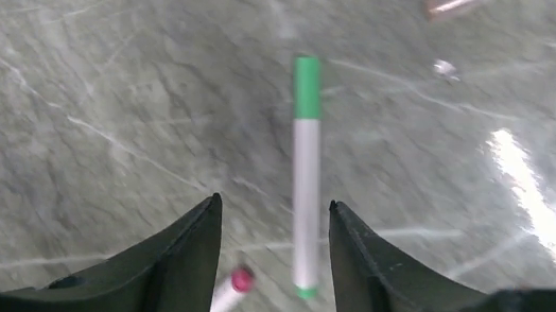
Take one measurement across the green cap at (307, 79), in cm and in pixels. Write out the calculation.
Physical span ≈ 3.1 cm
Edge pixels: (307, 56), (307, 118)
Span in the image = 118 - 56 = 62 px
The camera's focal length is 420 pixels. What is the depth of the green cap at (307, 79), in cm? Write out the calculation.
Depth = focal length * physical span / span in the image = 420 * 3.1 / 62 = 21.0 cm
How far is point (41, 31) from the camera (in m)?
0.239
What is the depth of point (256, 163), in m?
0.223
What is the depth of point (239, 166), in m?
0.225
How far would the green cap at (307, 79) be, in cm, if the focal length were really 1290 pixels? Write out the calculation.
Depth = focal length * physical span / span in the image = 1290 * 3.1 / 62 = 64.5 cm
